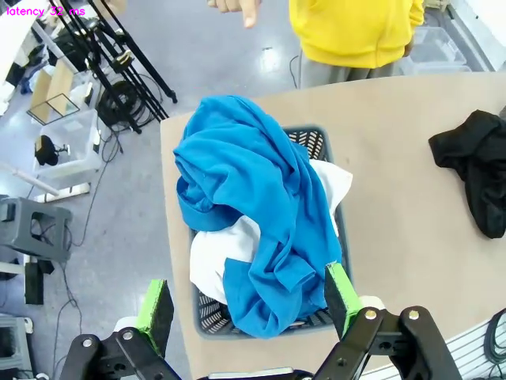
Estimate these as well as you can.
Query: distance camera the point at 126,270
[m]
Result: 1.41 m
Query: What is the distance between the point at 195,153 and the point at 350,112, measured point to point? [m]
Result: 0.38 m
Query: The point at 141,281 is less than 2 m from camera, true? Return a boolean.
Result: True
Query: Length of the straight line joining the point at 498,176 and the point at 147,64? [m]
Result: 1.49 m
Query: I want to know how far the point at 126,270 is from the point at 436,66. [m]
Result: 2.25 m
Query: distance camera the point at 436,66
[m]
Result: 1.46 m
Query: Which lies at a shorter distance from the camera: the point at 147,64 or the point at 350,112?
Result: The point at 350,112
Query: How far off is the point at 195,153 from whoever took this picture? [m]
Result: 0.35 m
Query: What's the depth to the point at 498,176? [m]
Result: 0.42 m
